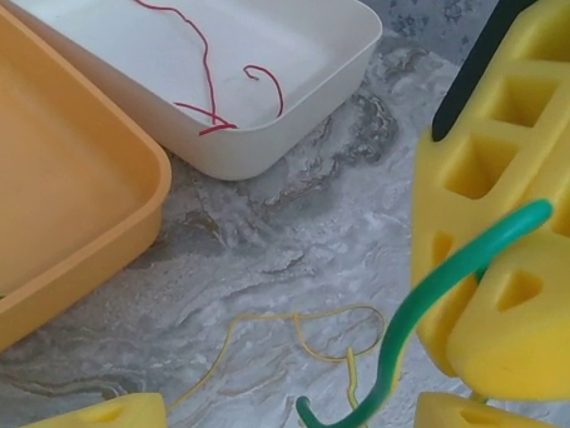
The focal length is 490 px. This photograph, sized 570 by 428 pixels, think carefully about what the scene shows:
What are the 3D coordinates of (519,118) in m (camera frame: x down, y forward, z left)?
(-0.016, 0.083, -0.040)

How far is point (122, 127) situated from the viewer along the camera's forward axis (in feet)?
1.276

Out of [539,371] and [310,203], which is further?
[310,203]

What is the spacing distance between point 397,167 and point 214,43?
0.259m

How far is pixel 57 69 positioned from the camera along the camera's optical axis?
424 millimetres

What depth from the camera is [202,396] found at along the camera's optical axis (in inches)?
13.19

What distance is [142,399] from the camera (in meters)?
0.084

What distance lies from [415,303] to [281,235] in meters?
0.355

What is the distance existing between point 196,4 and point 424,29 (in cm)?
31.3

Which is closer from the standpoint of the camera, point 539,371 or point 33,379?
point 539,371

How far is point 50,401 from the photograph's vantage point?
32.1 cm

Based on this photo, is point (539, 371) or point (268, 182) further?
point (268, 182)

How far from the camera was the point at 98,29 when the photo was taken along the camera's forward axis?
0.566 metres

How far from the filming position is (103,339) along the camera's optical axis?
0.351 metres

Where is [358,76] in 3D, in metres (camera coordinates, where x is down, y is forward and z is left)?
(-0.141, 0.515, -0.076)

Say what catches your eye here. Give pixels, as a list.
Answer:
- green cable (407,317)

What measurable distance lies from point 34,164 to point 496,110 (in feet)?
1.431

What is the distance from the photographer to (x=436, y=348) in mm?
73
